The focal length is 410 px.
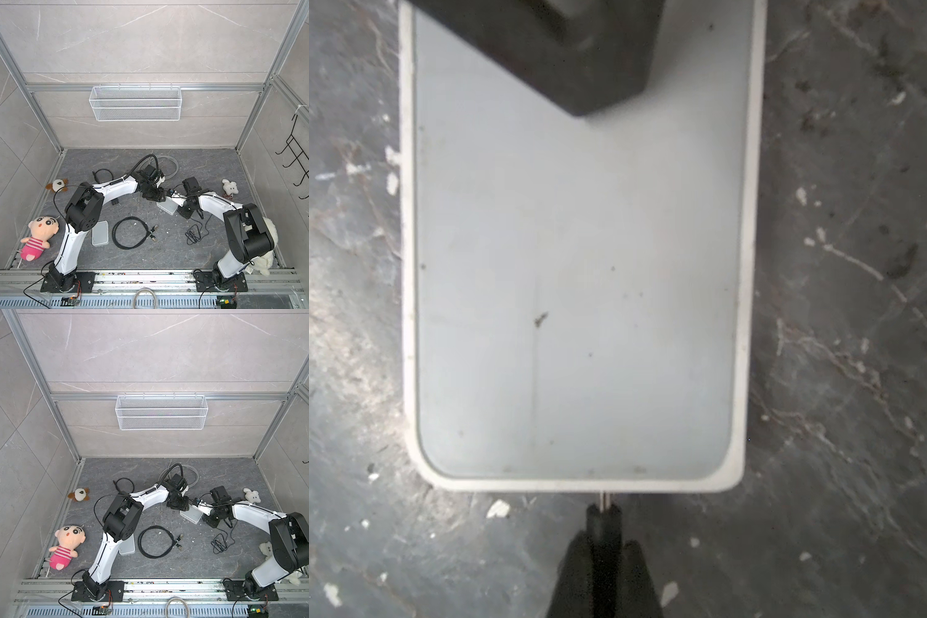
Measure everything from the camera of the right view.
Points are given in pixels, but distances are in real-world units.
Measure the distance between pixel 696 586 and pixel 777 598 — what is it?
0.075 feet

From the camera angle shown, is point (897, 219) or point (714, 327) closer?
point (714, 327)

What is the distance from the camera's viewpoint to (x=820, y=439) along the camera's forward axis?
110 millimetres

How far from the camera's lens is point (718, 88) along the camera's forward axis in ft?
0.269

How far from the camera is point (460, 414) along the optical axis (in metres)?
0.080

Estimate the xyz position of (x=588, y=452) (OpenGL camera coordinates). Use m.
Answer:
(-0.006, -0.027, -0.082)

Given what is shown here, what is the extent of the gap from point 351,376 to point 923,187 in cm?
15.2

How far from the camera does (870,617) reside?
11.3cm

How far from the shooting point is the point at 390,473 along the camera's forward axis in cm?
10.3

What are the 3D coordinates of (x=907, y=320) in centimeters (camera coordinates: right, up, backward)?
(7.6, -0.3, -11.0)

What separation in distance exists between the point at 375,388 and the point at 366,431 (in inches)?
0.42

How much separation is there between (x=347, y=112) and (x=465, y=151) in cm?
4.2

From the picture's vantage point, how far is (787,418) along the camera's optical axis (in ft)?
0.359

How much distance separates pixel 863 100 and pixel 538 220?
3.47 inches

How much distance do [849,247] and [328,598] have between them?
0.524 ft

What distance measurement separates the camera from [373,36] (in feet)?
0.323

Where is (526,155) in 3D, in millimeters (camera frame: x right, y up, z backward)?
(-18, 28, -81)

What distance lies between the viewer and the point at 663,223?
8.3cm

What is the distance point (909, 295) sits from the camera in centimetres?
11.0

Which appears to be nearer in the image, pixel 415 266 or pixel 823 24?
pixel 415 266

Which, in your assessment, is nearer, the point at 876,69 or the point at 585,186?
the point at 585,186
